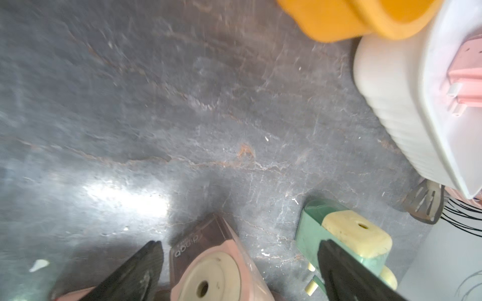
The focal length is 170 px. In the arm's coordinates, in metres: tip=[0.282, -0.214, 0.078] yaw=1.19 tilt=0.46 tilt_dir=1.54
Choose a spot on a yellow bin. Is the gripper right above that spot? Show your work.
Yellow bin: at (330, 20)
Spot straight below the gripper: (206, 186)
Gap right in the picture ≈ 0.082 m
Gap up in the picture ≈ 0.122 m
Picture right, in the arm's axes = (cos(yaw), sin(yaw)) = (cos(1.19), sin(1.19)) = (0.372, 0.928)
Picture up, in the arm's axes = (-sin(yaw), cos(yaw)) = (-0.928, 0.372)
Move = gap right * picture right + gap up * picture up = 0.082 * (0.372, 0.928) + 0.122 * (-0.928, 0.372) = (-0.083, 0.121) m
Target = tip + move = (0.282, -0.214) + (-0.083, 0.121) = (0.199, -0.093) m
Length of the move = sqrt((-0.083)^2 + 0.121^2) = 0.147 m
Lined up (within 0.02 m)? 0.147 >= 0.02, so no
